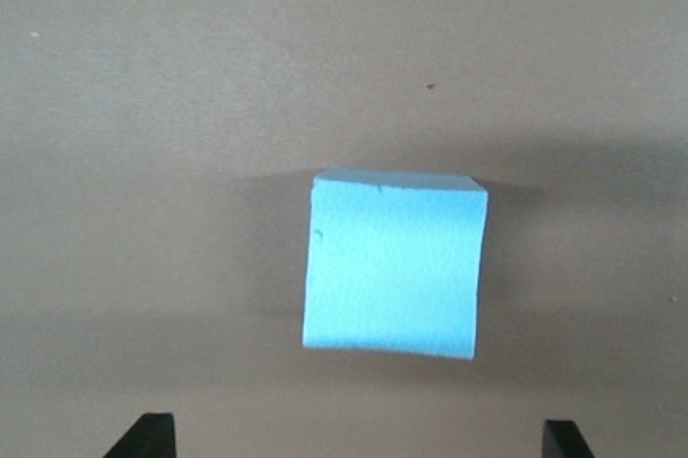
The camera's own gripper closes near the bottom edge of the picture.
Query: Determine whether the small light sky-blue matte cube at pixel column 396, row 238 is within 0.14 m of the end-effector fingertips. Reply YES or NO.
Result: YES
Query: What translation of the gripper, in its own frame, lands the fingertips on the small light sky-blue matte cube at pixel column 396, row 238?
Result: right 0.009 m, up 0.052 m, forward 0.048 m
